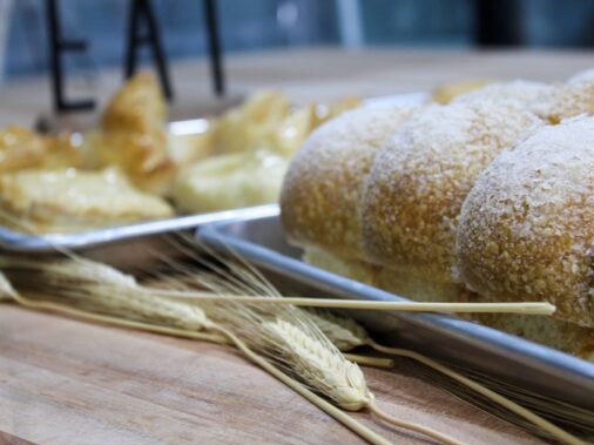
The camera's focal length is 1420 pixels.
### Which object, the golden pastry at [135, 135] or the sugar-topped bread roll at [558, 207], has more distance to the camera?
The golden pastry.

### What is the Euclidean distance between the sugar-topped bread roll at [558, 207] and the spot at [21, 325], in cm?
25.2 cm.

### Compute the depth of the spot at [236, 331] in camera coordinates. Measure in cm.
55.7 cm.

### At what distance from the camera does the spot at [21, 325] appear, in cm?
60.3 cm.

